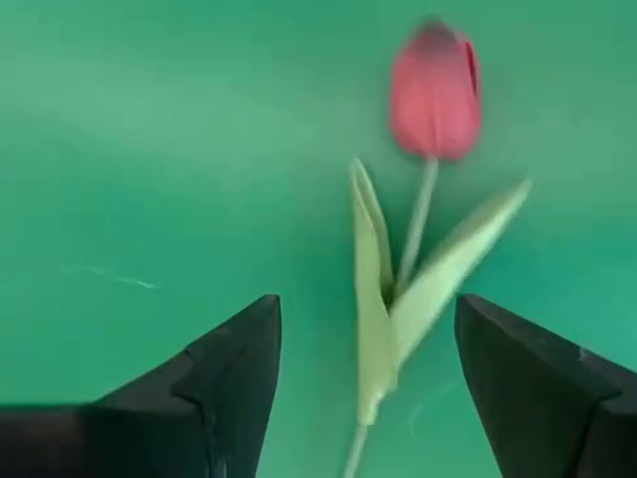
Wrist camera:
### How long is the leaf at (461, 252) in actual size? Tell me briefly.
Along its longest axis, the leaf at (461, 252) measures 3.0 inches.

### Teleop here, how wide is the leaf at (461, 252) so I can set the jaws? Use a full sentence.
To fit around the leaf at (461, 252), the fingers should spread 0.6 inches.

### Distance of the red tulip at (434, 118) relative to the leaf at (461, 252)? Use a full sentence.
The direct distance between the leaf at (461, 252) and the red tulip at (434, 118) works out to 2.1 inches.

